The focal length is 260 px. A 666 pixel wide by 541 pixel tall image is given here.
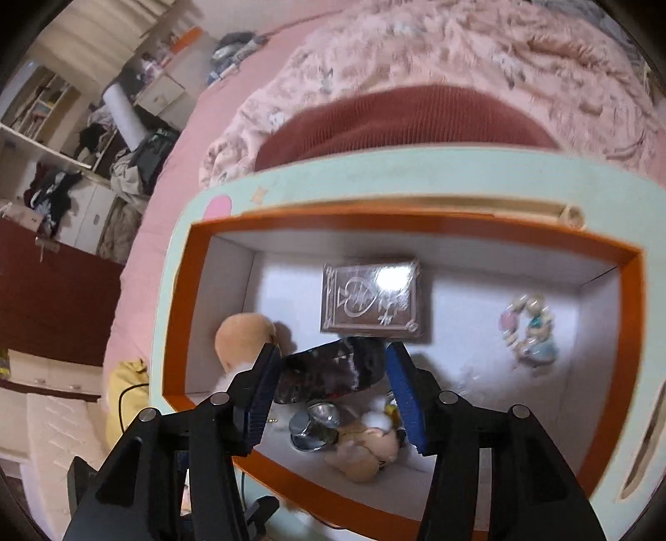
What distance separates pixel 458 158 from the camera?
150mm

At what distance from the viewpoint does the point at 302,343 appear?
0.587 ft

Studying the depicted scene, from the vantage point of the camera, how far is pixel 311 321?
180mm

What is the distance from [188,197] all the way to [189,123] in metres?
0.565

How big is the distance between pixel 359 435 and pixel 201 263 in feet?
0.506

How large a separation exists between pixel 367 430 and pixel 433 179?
16.0cm

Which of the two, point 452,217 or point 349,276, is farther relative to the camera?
point 349,276

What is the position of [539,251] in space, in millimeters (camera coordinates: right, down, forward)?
(91, -14, 85)

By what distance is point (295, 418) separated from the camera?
0.122m

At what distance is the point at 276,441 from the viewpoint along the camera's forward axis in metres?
0.127

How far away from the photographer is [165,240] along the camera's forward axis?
66.2 cm

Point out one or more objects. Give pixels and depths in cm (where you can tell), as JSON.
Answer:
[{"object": "small toy", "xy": [366, 450], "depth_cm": 10.4}, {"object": "charm", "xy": [530, 333], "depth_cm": 11.1}, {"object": "box", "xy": [603, 275]}, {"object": "plush", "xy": [245, 337], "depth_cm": 16.8}, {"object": "card case", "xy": [370, 298], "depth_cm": 14.1}, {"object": "dark pouch", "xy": [329, 371], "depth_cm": 12.6}]

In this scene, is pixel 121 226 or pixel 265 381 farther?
pixel 121 226

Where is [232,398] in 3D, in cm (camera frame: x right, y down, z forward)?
(-3.4, 3.9, 7.6)

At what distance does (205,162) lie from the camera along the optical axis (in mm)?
460

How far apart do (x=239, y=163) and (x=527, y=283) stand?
51.4 cm

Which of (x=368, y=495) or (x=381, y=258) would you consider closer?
(x=368, y=495)

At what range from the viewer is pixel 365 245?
0.461ft
